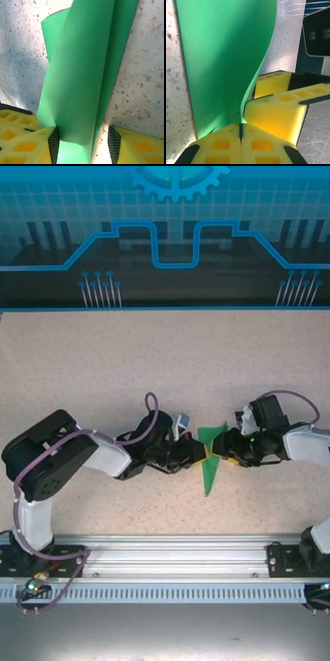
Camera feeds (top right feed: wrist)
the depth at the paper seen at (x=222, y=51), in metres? 0.090 m
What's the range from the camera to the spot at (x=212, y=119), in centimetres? 9.8 cm
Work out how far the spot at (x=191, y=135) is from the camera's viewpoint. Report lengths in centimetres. 8.6 cm
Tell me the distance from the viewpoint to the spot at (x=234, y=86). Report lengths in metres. 0.110 m
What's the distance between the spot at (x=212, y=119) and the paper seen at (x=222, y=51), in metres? 0.050 m
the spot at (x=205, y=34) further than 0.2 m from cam Nope
